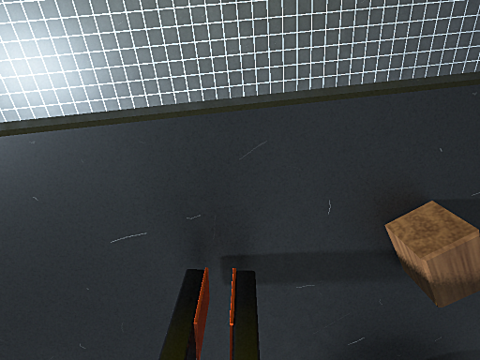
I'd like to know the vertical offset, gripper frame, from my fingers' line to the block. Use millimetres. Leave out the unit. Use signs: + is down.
-27

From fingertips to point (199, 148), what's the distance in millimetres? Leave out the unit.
69

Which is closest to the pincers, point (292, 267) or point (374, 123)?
point (292, 267)

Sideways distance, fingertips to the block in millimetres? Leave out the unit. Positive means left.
-95

